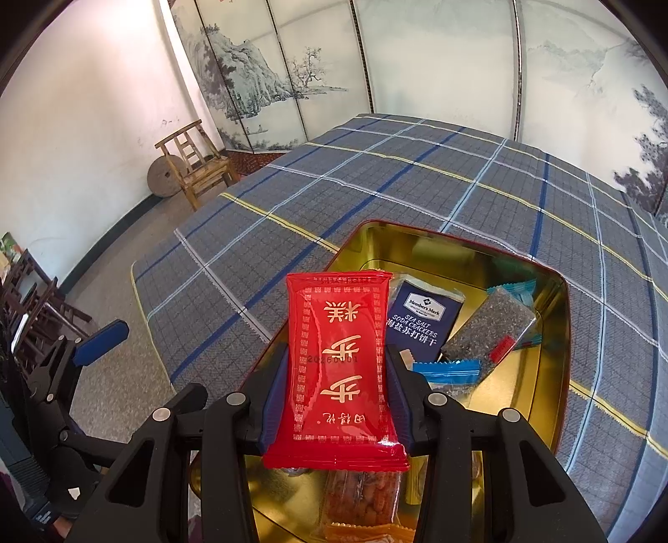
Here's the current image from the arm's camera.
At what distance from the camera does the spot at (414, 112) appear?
About 65.3 centimeters from the camera.

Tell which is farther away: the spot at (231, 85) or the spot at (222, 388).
The spot at (231, 85).

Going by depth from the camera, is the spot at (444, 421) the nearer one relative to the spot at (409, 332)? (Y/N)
Y

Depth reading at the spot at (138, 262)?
Approximately 33.8 centimeters.

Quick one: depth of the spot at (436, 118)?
Looks like 62.1 centimeters.

